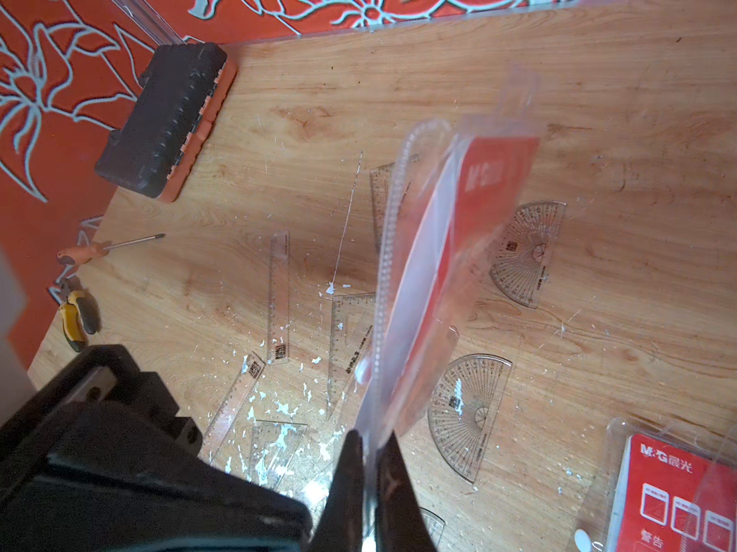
Of point [274, 92] and point [576, 407], the one with the larger depth is point [274, 92].
Comparing point [460, 100] with point [558, 169], the object at greater depth is point [460, 100].
Comparing how far point [294, 198] and point [77, 165] are from the camera, the nearer is point [294, 198].
Point [319, 287] appears at a camera distance of thirty-seven centimetres.
